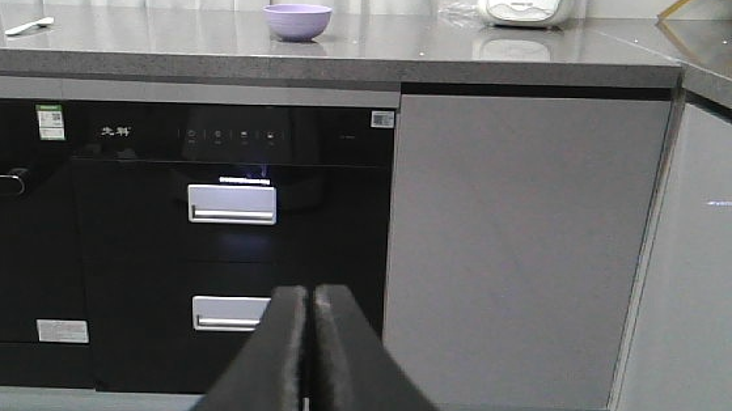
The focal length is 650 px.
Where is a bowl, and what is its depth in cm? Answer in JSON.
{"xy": [296, 22], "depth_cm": 118.4}
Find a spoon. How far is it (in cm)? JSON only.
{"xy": [46, 21], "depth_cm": 132.5}
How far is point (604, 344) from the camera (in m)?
1.282
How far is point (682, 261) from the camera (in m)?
1.064
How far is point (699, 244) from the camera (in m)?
1.019
